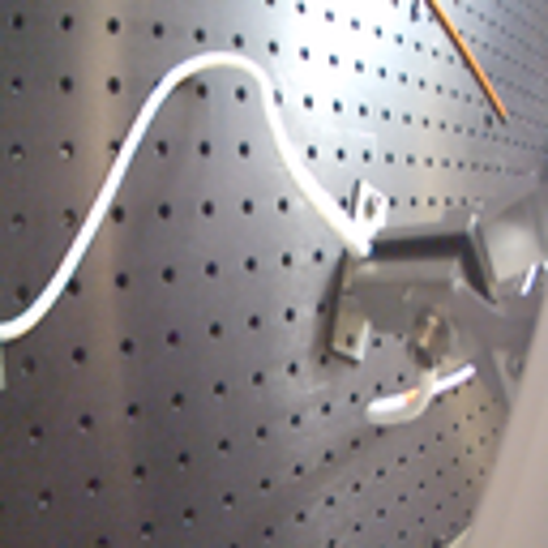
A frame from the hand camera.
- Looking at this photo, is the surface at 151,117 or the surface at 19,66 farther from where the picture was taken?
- The surface at 151,117
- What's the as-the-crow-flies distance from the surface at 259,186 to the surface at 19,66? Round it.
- 14 centimetres
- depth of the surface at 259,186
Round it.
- 26 centimetres
